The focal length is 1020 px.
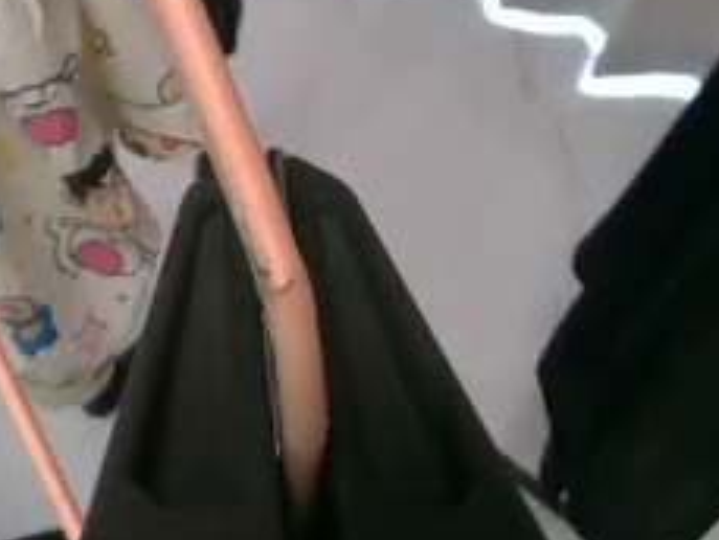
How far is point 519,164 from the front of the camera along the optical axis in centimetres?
141.7

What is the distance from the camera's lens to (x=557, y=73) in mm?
1442

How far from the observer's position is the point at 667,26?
1254 millimetres

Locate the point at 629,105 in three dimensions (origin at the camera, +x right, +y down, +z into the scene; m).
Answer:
(0.351, -0.223, 1.425)

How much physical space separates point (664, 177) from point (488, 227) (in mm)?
697

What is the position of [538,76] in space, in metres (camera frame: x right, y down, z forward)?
(0.239, -0.268, 1.449)

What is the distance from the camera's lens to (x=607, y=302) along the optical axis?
0.78 meters

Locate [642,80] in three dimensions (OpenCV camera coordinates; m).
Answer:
(0.357, -0.249, 1.383)

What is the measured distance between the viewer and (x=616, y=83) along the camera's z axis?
1409 millimetres

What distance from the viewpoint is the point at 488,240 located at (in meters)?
1.39

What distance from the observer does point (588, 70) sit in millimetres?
1424

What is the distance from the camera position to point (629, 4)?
125.8cm

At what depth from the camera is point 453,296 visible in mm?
1349
